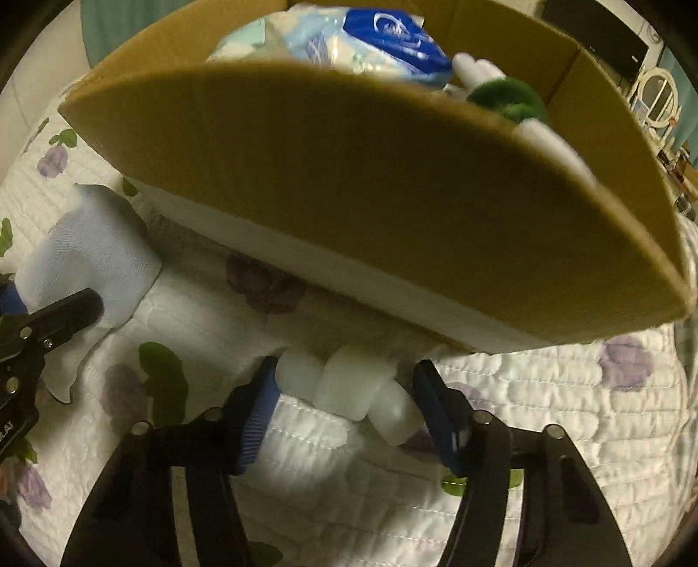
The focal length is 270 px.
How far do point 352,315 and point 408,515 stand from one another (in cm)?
9.3

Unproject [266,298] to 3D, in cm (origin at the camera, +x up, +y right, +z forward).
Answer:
(-0.3, -3.9, 12.4)

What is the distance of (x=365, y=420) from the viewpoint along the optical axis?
0.337ft

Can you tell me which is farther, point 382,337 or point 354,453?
point 382,337

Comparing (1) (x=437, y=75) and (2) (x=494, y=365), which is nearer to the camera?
(1) (x=437, y=75)

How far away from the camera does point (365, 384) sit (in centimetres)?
9.7

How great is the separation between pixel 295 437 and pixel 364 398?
1.35 inches

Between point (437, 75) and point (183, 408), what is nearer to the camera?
point (437, 75)

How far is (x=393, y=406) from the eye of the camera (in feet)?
0.309

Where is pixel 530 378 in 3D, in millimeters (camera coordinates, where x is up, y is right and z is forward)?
(-42, 89, 105)

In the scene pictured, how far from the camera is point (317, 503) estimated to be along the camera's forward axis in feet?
0.277

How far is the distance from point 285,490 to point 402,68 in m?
0.169

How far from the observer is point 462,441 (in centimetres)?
6.6

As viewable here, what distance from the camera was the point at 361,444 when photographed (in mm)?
98

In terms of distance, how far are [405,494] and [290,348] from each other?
80 millimetres

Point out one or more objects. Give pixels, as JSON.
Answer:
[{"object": "blue packet", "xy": [392, 34]}, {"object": "sock", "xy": [96, 257]}, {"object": "cardboard box", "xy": [349, 196]}]

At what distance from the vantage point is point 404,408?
9.4 centimetres

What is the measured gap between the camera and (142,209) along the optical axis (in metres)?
0.134
